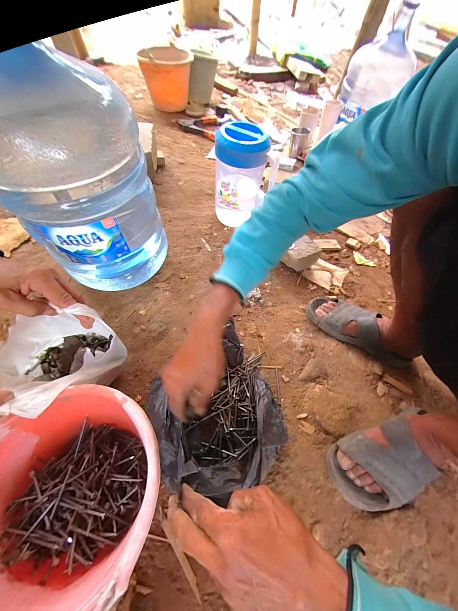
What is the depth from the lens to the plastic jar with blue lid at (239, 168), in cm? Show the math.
Edge pixels: (235, 120), (235, 228)
Physical size across the line of sight ≈ 35.2 cm
Size in pixels = 228 - 120 = 108 px
Focal length ≈ 210 px
Distance = focal length · physical size / size in pixels = 210 · 35.2 / 108 = 68.4 cm
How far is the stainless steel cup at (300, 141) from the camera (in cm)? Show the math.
Edge pixels: (301, 127), (296, 159)
Physical size across the line of sight ≈ 12.4 cm
Size in pixels = √((301 - 296)² + (159 - 127)²) = 32 px
Distance = focal length · physical size / size in pixels = 210 · 12.4 / 32 = 81.4 cm
